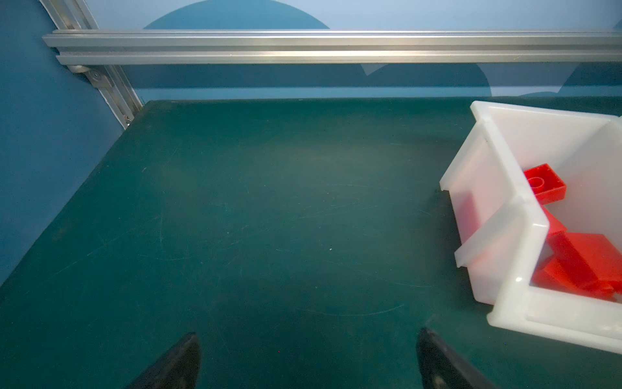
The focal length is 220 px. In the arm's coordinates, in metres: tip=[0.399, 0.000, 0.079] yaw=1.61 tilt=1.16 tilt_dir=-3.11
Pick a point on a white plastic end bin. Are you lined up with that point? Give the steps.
White plastic end bin: pixel (519, 138)
Going straight down, the gripper lands at: (307, 351)
Gap right in the picture ≈ 0.209 m
Gap up in the picture ≈ 0.158 m
Picture right, in the arm's axes = (cos(yaw), sin(yaw)) = (cos(1.61), sin(1.61)) = (-0.039, 0.999)
Picture up, in the arm's axes = (-sin(yaw), cos(yaw)) = (-0.999, -0.039)
Move = gap right × picture right + gap up × picture up = 0.209 × (-0.039, 0.999) + 0.158 × (-0.999, -0.039) = (-0.166, 0.203) m
Goal = tip + move = (0.399, 0.000) + (-0.166, 0.203) = (0.233, 0.203) m
Distance to move = √((-0.166)² + 0.203²) = 0.262 m
Lined up (within 0.02 m)? 0.262 ≥ 0.02, so no
